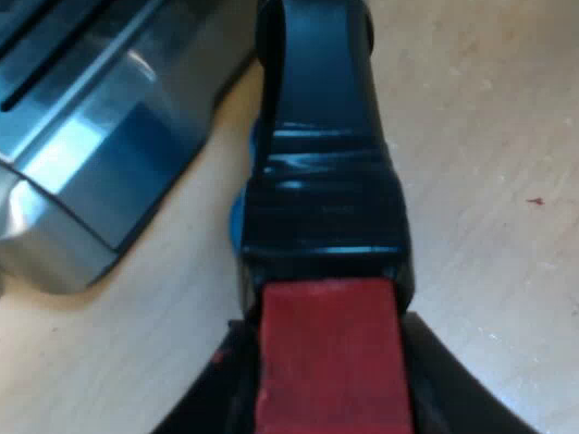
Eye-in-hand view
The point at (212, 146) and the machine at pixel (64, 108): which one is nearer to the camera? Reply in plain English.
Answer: When the point at (212, 146) and the machine at pixel (64, 108) are compared by distance to the camera, the closer is the machine at pixel (64, 108).
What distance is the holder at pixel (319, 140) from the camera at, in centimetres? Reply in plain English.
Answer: From the viewpoint of this photo, the holder at pixel (319, 140) is 11.1 centimetres away.
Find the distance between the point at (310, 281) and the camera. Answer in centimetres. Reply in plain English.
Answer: In camera coordinates, the point at (310, 281) has a depth of 9.7 centimetres.
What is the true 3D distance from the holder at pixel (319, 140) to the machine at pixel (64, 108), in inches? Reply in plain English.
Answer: The real-world distance between the holder at pixel (319, 140) and the machine at pixel (64, 108) is approximately 4.7 inches.
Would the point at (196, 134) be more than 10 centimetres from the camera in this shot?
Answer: Yes
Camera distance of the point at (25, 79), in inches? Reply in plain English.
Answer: The camera sees the point at (25, 79) at a depth of 8.1 inches.
